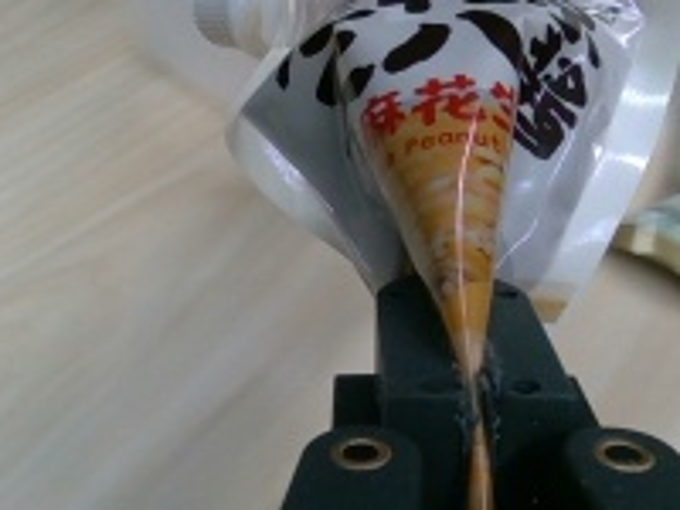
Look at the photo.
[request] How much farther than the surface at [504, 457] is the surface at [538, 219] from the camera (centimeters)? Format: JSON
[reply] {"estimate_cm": 4.7}
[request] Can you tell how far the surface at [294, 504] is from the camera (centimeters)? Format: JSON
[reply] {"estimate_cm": 6.4}
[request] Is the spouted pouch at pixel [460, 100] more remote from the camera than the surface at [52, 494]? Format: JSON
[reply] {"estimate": false}
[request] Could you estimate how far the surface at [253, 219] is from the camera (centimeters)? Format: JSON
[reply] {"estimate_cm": 24.8}
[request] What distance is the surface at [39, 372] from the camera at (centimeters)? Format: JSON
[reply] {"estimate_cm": 21.0}
